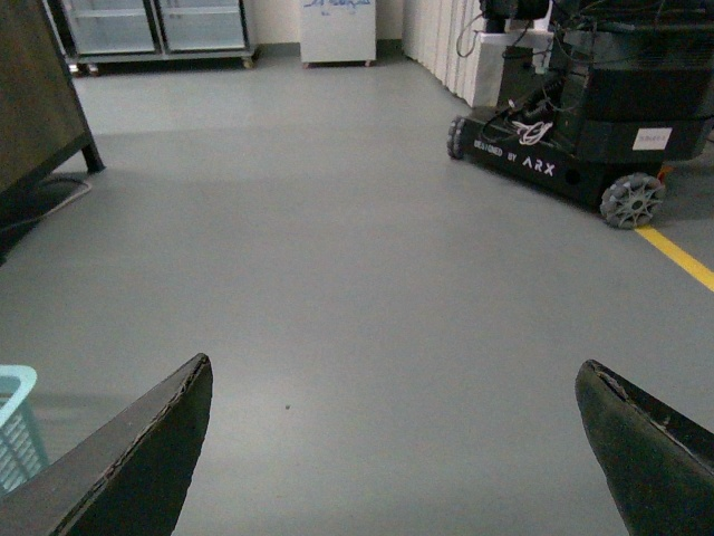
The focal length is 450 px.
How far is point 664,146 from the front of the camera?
3.519 feet

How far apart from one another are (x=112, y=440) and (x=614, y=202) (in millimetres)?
1332

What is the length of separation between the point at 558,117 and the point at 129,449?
137.3 cm

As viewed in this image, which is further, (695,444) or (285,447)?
(285,447)

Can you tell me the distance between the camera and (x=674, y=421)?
0.077 meters

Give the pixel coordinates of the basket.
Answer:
(17,426)

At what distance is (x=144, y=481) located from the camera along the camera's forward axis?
0.241 ft

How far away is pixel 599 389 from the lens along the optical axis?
91 millimetres

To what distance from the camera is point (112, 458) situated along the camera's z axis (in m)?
0.068

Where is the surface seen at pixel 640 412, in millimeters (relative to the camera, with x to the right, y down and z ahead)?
(52, 25, 80)

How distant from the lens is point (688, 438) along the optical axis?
0.239ft

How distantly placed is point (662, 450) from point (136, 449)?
87mm

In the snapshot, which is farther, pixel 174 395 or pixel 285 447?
pixel 285 447

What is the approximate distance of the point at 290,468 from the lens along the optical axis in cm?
66.3

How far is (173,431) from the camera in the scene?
0.266ft

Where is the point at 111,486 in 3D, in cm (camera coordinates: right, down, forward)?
(-3.6, 3.1, 6.5)

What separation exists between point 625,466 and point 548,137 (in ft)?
4.534

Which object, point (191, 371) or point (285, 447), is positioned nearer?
point (191, 371)
